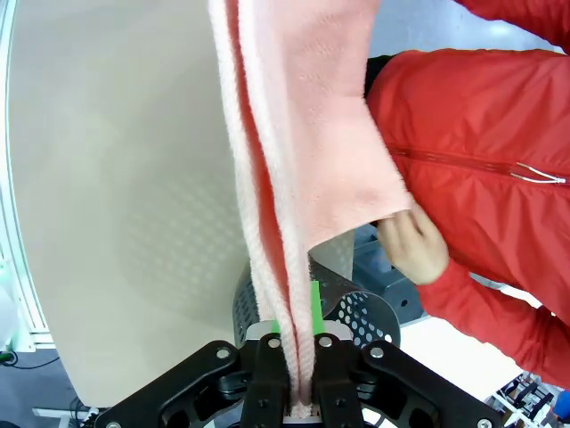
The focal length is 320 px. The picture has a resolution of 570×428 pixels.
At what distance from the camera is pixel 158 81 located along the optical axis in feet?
1.414

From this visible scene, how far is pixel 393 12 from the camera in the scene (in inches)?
55.75

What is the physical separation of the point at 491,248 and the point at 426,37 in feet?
5.440

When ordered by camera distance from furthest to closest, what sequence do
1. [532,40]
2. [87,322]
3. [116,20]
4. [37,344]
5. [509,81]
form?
[532,40], [37,344], [87,322], [116,20], [509,81]

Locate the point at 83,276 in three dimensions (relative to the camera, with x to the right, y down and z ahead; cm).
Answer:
(-34.1, 9.5, 46.3)

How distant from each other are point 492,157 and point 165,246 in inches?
19.35

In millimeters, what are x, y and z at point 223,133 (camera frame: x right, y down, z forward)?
(-97, -136, 485)

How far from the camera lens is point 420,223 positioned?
419 mm

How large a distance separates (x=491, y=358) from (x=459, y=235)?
874 millimetres

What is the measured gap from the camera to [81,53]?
378 mm

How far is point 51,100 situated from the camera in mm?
380

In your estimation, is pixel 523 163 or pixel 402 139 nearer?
pixel 523 163

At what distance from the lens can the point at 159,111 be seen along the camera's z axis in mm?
444

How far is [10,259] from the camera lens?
0.524m

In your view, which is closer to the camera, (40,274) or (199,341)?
(40,274)

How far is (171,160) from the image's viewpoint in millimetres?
468

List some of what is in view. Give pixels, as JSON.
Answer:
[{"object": "towel", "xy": [303, 116]}]

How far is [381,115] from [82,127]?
48.1 centimetres
